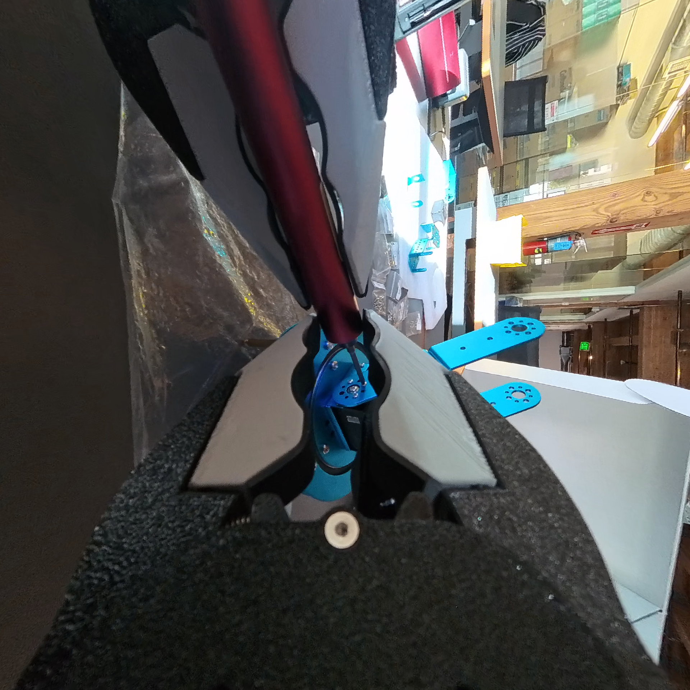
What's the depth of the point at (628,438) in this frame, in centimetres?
Maybe 38.5 cm.
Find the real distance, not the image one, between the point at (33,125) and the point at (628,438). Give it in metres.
Around 0.612 m, point to point.
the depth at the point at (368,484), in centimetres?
17.4 cm or so.
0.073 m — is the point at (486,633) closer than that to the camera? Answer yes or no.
Yes
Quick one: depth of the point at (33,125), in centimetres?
Approximately 12.2 cm.
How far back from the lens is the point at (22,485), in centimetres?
Roughly 12.2 cm from the viewpoint.
